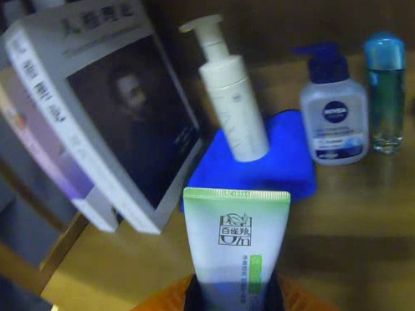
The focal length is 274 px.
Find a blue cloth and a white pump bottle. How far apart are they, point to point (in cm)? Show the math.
Blue cloth: at (283, 163), depth ≈ 26.6 cm
White pump bottle: at (231, 92), depth ≈ 24.5 cm
Difference in the image plane ≈ 9.0 cm
Depth difference = 26.6 − 24.5 = 2.1 cm
Total distance = √(difference in the image plane² + depth difference²) = √(9.0² + 2.1²) = 9.2 cm
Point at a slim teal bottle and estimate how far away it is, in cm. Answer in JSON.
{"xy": [385, 92], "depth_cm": 21.1}
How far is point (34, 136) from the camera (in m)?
0.20
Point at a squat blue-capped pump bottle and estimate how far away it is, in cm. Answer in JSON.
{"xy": [334, 113], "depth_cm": 22.5}
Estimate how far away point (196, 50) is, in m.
0.31
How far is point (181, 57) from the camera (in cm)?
32.1
